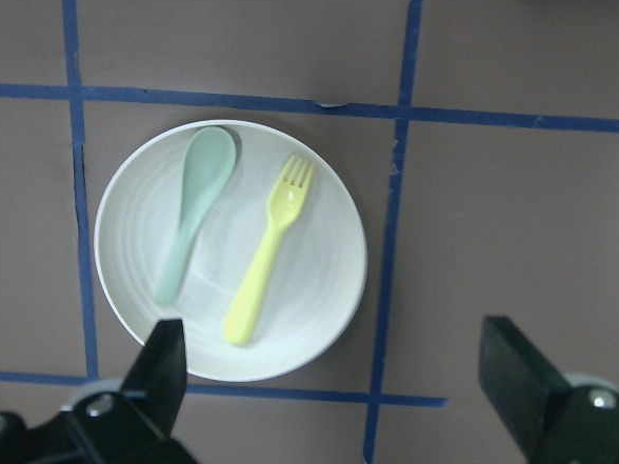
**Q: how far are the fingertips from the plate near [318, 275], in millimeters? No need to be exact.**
238 mm.

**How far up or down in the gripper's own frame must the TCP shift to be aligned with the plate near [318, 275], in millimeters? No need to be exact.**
62 mm down.

